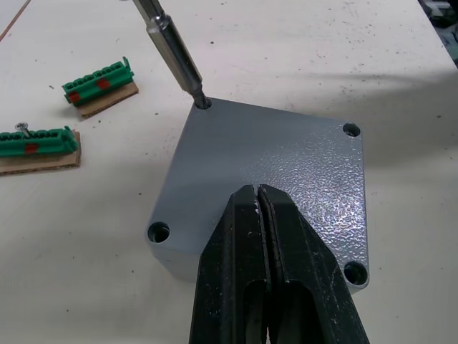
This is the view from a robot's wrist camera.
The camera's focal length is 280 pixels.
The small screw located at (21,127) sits 16 centimetres from the camera.
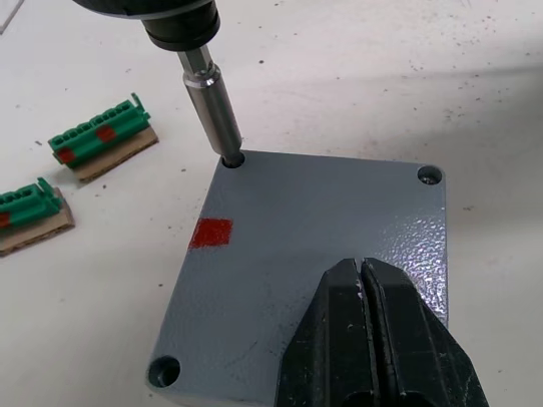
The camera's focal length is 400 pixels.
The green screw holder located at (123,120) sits 20 centimetres from the camera.
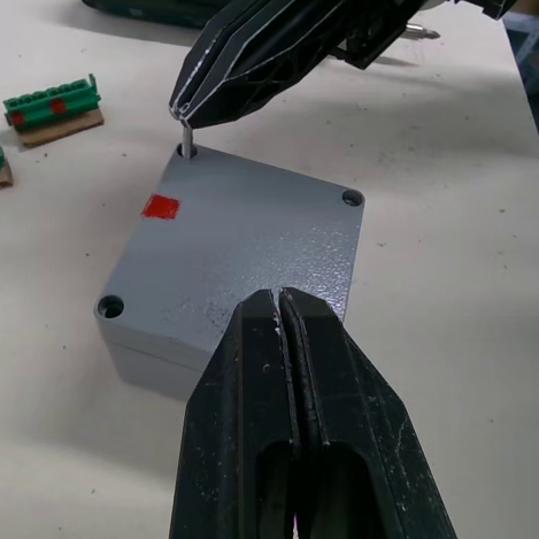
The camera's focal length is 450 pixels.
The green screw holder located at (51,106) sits 23 centimetres from the camera.
